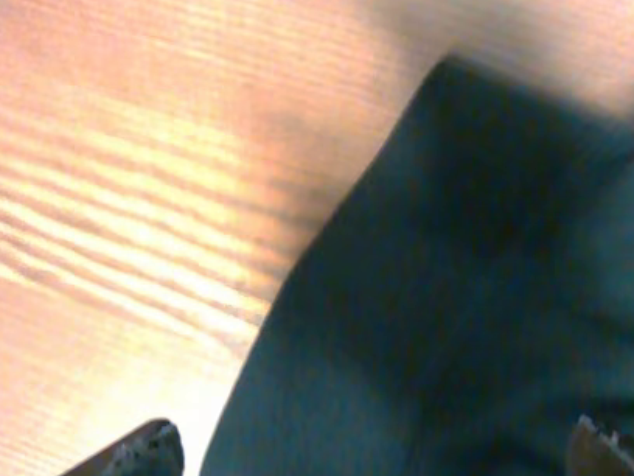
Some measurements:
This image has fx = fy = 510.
Would you say the black fabric at (557,271) is less than 0.05 m from the gripper's fingertips?

no

